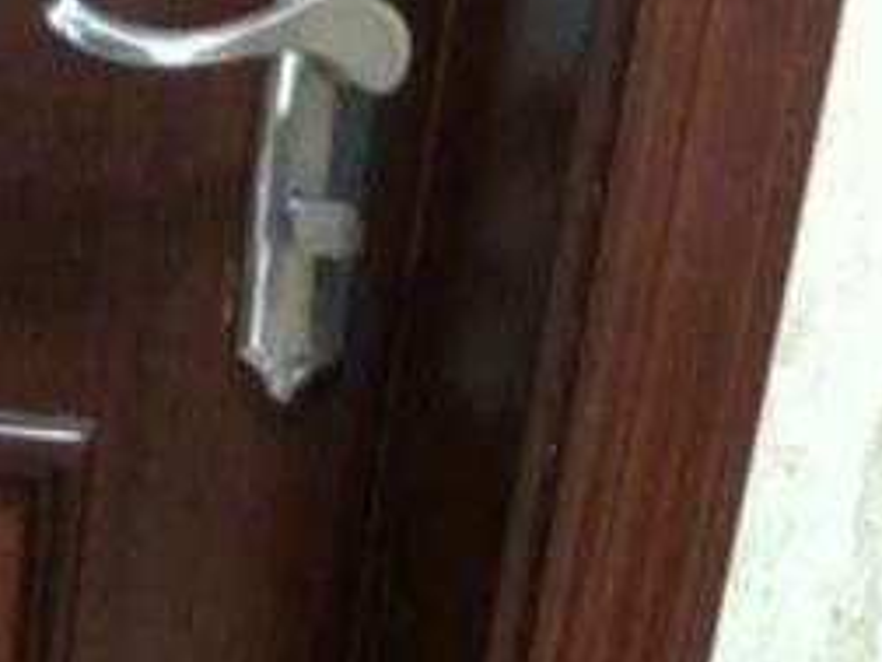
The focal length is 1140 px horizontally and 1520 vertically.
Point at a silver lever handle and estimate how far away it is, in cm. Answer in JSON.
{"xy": [344, 29], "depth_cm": 37.6}
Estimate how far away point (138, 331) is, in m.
0.418
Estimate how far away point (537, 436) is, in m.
0.377
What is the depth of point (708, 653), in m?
0.383
